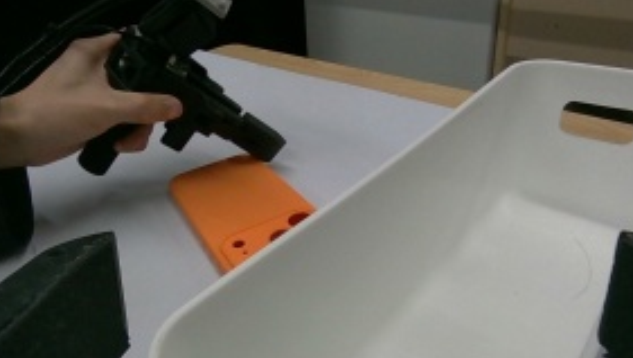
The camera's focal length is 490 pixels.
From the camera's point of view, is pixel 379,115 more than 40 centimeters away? yes
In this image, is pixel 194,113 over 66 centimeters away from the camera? no
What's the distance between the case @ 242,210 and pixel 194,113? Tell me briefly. I get 7.8 centimeters.
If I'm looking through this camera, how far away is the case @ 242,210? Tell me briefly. Around 33.1 centimeters.
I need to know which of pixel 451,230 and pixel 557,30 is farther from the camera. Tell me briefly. Pixel 557,30 is the farther one.
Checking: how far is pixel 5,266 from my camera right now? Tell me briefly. Looks like 32.0 centimeters.
